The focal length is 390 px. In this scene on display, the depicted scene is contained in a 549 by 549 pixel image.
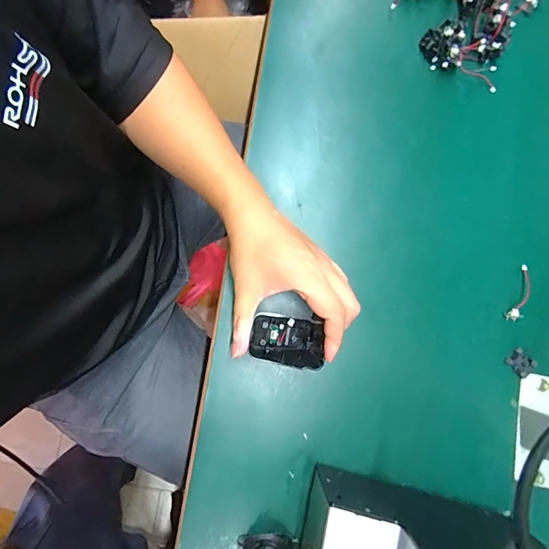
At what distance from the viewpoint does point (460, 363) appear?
429 mm

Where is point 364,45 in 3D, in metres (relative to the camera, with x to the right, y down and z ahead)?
(0.103, -0.262, 0.420)

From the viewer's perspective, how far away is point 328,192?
42.7cm

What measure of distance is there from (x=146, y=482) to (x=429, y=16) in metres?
1.17

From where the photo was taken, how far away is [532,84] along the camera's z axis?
446 millimetres

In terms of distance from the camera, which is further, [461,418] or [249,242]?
[461,418]

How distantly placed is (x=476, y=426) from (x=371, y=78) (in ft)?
1.25

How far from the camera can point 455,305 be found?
434mm

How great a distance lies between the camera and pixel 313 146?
0.43 metres

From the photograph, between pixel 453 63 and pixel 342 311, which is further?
pixel 453 63

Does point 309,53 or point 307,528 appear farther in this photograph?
point 309,53

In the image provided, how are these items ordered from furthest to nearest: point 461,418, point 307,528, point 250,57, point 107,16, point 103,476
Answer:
point 103,476 → point 250,57 → point 461,418 → point 307,528 → point 107,16

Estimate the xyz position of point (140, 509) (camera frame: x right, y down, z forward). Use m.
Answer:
(-0.343, 0.590, 1.031)

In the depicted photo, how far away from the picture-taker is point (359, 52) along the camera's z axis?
420mm

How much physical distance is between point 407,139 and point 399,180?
47mm

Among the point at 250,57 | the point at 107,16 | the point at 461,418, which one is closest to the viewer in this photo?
the point at 107,16

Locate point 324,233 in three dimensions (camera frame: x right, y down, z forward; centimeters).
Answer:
(5.6, -4.8, 43.5)

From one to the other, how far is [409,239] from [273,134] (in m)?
0.19

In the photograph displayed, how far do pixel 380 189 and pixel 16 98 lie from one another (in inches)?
13.80

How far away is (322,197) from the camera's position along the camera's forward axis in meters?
0.42

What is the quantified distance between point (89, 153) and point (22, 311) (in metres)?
0.13

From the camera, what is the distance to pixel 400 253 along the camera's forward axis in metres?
0.45

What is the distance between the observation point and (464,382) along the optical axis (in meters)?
0.42
